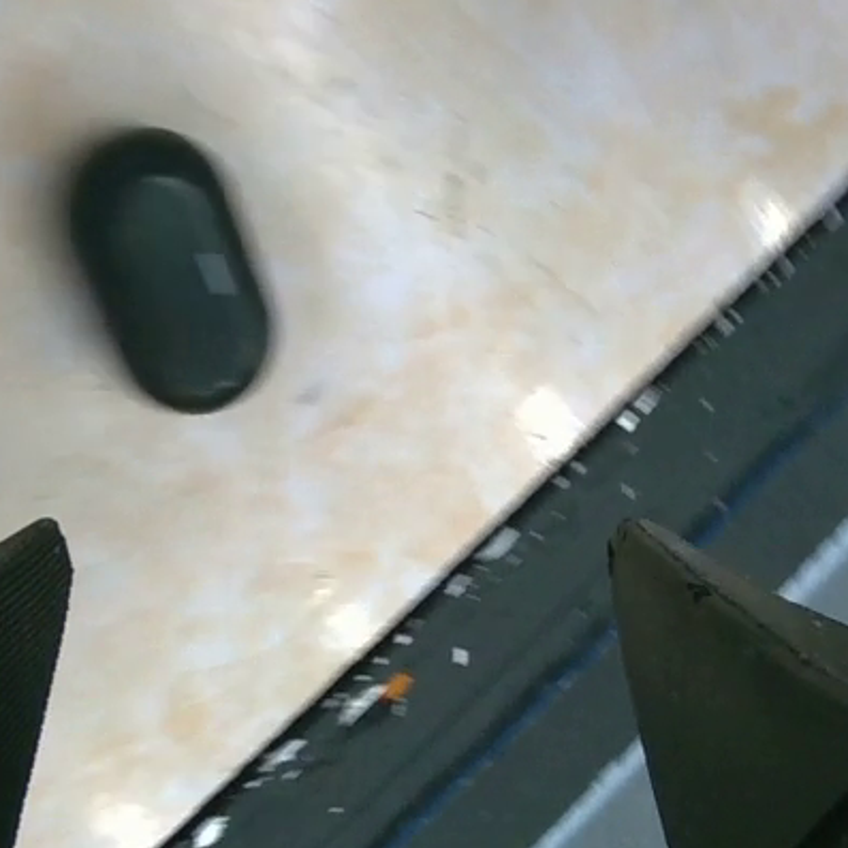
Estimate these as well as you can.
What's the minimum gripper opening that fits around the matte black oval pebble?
0.034 metres
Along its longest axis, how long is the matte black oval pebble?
0.064 metres
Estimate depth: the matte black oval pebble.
0.197 metres
